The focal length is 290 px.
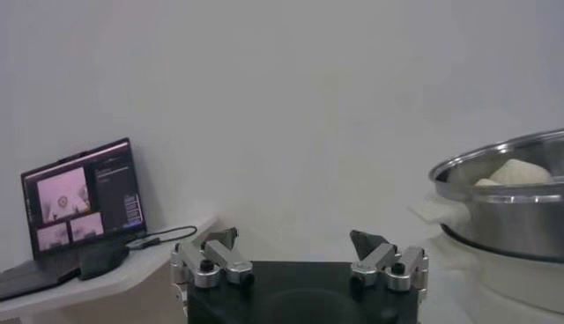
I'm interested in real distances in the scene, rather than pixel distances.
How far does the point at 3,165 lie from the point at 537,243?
124.7 centimetres

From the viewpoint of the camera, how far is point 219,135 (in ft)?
2.429

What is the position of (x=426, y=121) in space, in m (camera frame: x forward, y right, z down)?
(0.646, 0.320, -0.092)

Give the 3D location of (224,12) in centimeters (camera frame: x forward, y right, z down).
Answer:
(71.3, -14.6, -37.2)

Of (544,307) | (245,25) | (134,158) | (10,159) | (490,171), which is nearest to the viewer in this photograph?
(544,307)

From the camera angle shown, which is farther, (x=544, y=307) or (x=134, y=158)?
(x=134, y=158)

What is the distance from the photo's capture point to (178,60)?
29.30 inches

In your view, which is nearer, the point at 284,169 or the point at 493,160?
the point at 493,160

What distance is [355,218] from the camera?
2.279ft

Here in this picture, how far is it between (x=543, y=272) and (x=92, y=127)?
0.970 meters

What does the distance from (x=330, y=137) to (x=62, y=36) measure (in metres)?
0.795

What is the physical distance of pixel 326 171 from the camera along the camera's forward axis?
69.8 cm

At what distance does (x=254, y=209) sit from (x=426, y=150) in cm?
43.1

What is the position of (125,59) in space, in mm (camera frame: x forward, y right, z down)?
(772, -424, -278)

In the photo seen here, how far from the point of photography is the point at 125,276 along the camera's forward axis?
43.8 centimetres

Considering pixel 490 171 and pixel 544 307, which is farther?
pixel 490 171

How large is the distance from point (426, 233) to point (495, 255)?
38.2cm

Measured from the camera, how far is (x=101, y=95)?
79.3 centimetres

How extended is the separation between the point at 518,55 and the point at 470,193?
0.482 m

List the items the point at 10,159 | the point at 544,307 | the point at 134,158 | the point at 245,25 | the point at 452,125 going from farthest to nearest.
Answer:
the point at 10,159
the point at 134,158
the point at 245,25
the point at 452,125
the point at 544,307

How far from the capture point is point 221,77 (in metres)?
0.727

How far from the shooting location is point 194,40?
73.2cm

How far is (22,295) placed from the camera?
494 millimetres
